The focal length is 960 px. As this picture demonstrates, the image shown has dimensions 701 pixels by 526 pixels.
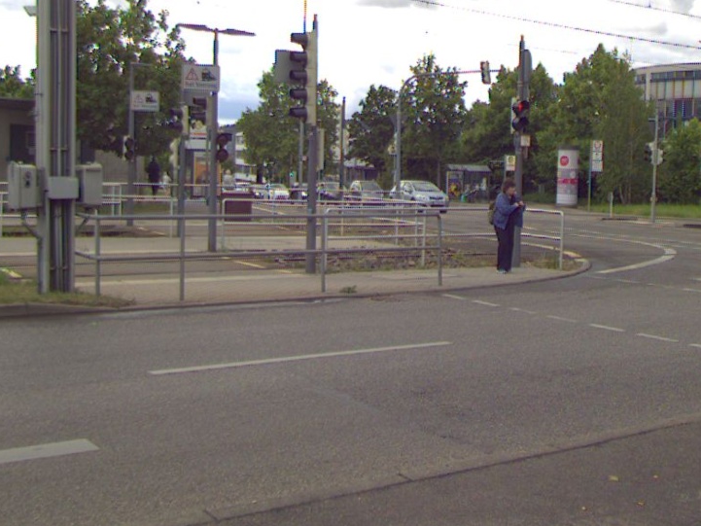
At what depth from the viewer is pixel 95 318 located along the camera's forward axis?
378 inches

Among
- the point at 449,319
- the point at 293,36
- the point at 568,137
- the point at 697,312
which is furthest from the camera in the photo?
the point at 568,137

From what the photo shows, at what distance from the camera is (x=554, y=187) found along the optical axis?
214ft

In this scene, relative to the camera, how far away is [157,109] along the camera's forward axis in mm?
30469

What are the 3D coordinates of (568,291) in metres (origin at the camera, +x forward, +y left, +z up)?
(12.68, -2.87, -0.35)

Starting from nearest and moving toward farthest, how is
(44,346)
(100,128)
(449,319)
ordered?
(44,346)
(449,319)
(100,128)

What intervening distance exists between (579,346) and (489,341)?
817 millimetres

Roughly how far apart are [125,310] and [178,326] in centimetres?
132

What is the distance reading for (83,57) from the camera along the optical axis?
30357 mm

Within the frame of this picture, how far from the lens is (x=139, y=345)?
8.35 meters

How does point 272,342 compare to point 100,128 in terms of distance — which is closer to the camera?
point 272,342

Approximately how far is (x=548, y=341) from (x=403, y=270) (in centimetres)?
592

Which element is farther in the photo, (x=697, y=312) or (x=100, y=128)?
(x=100, y=128)

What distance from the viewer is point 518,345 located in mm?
8654

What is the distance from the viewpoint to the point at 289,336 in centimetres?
872

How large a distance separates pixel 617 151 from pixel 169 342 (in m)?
56.4

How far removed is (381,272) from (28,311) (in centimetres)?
569

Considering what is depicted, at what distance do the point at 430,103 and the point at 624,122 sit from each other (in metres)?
17.7

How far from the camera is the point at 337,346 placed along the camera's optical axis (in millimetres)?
8472

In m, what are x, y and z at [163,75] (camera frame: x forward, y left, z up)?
(30.78, 6.05, 5.86)

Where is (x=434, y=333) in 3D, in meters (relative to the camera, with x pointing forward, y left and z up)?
(9.10, -0.79, -0.63)

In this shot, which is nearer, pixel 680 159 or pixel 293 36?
pixel 293 36

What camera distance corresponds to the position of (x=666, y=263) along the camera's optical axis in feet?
58.5
